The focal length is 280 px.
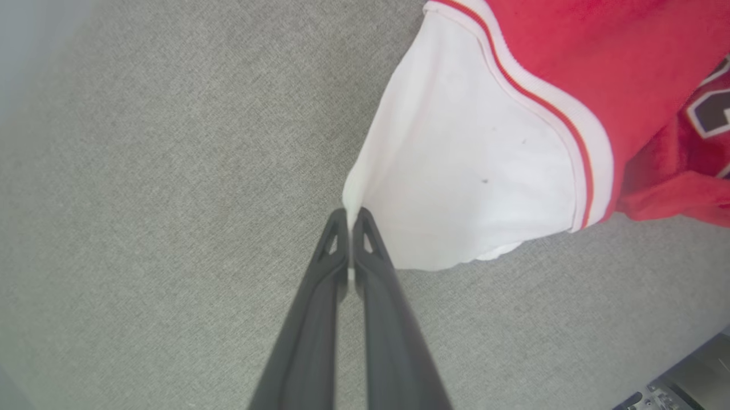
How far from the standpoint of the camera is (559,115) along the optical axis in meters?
0.14

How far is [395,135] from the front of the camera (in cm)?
14.9

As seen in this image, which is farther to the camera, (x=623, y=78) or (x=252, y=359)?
(x=252, y=359)

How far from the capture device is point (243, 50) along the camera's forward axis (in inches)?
6.67

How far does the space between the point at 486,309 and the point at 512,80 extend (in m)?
0.14

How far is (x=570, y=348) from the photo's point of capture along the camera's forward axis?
0.18 metres

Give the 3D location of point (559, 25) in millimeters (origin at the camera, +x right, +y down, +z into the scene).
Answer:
(107, -93, 145)

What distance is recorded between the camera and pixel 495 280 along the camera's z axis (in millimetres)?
169

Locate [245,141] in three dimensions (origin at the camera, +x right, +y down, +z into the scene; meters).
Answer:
(-0.073, -0.034, 0.172)

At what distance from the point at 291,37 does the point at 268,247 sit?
0.425ft

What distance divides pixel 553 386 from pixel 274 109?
0.860 feet

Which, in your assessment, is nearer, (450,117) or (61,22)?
(450,117)

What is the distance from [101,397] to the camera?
20.5 cm

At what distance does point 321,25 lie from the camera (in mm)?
163

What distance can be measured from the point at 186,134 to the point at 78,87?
0.320 ft

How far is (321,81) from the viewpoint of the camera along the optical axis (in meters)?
0.17

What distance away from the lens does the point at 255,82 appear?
16.9cm

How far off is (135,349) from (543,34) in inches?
13.17

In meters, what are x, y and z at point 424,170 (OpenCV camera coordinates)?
(0.034, -0.014, 0.153)

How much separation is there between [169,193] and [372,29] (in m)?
0.17

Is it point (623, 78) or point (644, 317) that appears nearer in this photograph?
point (623, 78)
